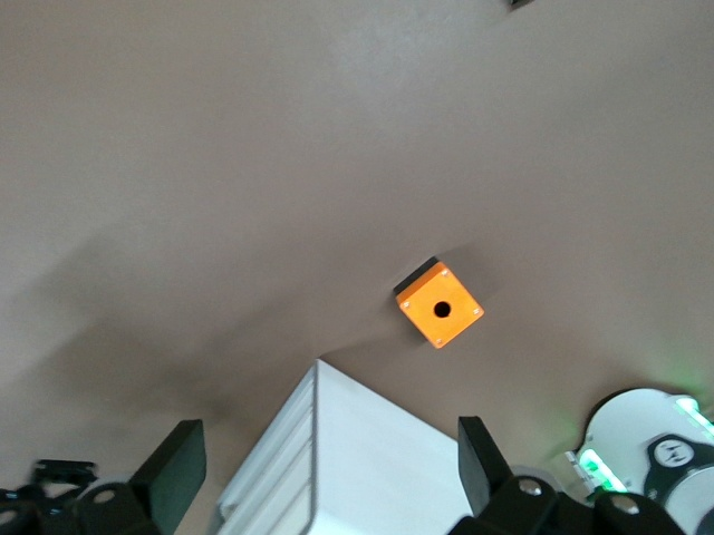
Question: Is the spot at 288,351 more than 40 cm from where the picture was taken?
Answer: Yes

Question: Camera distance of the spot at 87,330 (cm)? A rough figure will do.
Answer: About 56 cm

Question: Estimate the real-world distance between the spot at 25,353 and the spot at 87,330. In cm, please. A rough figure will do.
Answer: About 9 cm

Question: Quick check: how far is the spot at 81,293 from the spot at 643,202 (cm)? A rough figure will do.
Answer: About 74 cm

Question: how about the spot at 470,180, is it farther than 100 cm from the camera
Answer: No

